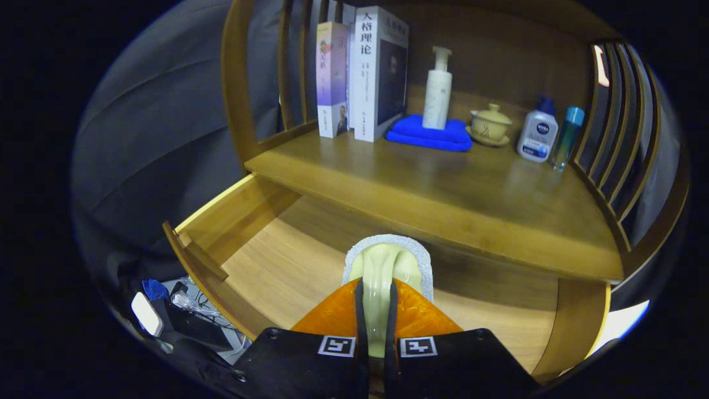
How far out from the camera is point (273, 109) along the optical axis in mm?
724

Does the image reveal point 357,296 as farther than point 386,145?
No

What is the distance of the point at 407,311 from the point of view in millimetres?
93

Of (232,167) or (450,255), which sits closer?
(450,255)

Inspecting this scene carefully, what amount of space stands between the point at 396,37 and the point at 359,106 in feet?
0.550

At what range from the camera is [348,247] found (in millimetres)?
298

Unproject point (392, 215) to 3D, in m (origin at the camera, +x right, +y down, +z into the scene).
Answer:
(0.035, 0.016, 0.192)

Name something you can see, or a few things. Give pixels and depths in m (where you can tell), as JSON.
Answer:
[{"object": "white pump bottle", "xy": [437, 91], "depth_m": 0.295}, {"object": "white lotion bottle", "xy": [538, 133], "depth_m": 0.240}, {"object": "teal bottle", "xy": [567, 136]}, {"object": "wooden drawer", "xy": [273, 260], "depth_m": 0.285}, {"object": "lidded cup", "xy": [490, 124], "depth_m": 0.286}, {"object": "folded blue cloth", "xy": [430, 133], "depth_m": 0.302}]

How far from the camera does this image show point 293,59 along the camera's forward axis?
10.83 inches

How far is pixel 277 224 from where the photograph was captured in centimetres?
34.3

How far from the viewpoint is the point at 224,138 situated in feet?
2.291

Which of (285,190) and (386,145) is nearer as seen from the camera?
(386,145)

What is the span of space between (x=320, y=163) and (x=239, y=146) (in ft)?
0.429

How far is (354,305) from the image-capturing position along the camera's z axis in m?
0.102

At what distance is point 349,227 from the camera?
12.95 inches

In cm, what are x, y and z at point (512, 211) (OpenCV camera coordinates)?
(16.4, 1.5, 17.8)

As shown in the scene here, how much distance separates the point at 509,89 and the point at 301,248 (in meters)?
0.510

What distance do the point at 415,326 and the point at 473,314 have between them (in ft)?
0.610
